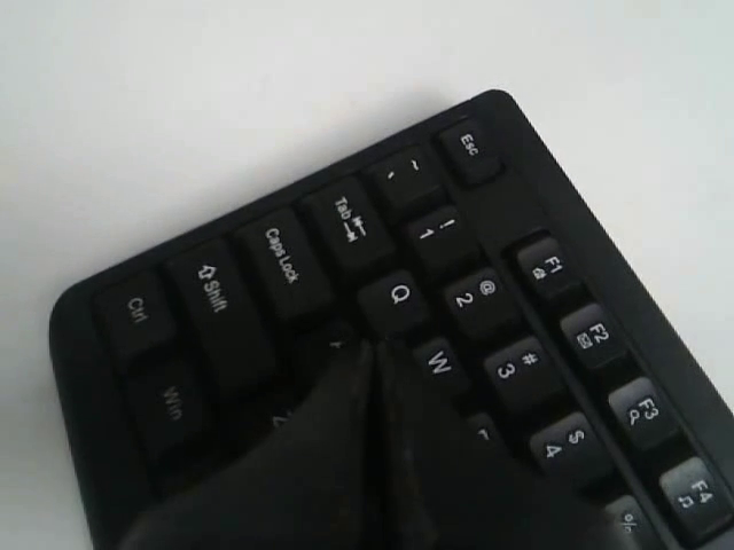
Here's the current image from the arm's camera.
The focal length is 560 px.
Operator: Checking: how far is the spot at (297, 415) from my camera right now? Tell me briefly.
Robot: 3 inches, roughly.
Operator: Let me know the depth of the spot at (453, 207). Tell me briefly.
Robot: Looks like 6 inches.
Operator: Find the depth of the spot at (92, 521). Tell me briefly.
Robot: That's 5 inches.
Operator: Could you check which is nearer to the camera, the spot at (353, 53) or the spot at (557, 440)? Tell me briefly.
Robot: The spot at (557, 440) is closer to the camera.
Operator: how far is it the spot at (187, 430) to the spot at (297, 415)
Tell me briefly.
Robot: They're about 2 inches apart.
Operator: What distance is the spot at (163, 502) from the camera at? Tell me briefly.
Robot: 5 inches or so.
